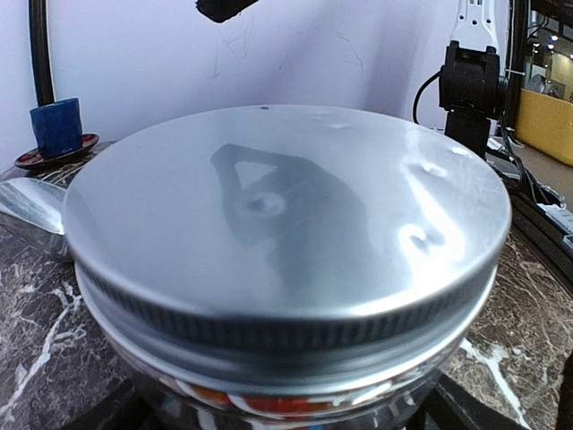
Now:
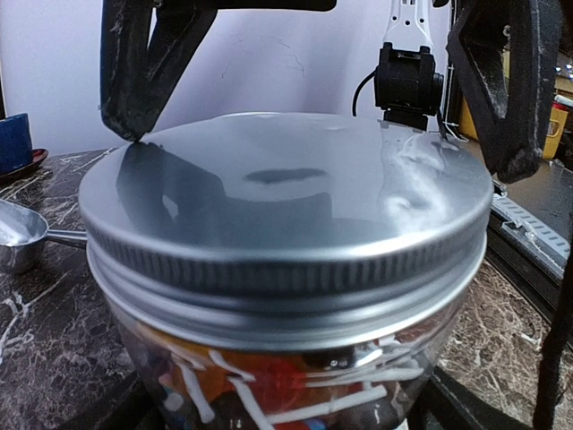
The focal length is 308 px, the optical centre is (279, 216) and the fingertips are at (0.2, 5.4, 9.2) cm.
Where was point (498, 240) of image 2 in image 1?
[560, 253]
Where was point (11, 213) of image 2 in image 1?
[59, 198]
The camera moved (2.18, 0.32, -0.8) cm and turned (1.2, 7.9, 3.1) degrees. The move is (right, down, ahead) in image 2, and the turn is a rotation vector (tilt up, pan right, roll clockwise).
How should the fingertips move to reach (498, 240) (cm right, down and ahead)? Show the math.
In image 1: (560, 253)
Lens distortion: too large to triangulate
Depth by eye ≈ 22.3 cm
Right of the camera ≈ 19.3 cm
Down from the camera ≈ 2.1 cm
Offset = (right, down, depth) - fingertips = (19.3, 2.1, 22.3) - (0.2, 5.4, 9.2) = (19.1, -3.3, 13.1) cm
Is that point where the fingertips would close? no
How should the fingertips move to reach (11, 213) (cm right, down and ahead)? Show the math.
In image 1: (59, 198)
Lens distortion: too large to triangulate
Depth by eye ≈ 17.8 cm
Right of the camera ≈ -21.1 cm
Down from the camera ≈ -0.2 cm
Offset = (right, down, depth) - fingertips = (-21.1, -0.2, 17.8) - (0.2, 5.4, 9.2) = (-21.3, -5.6, 8.6) cm
Is that point where the fingertips would close? no
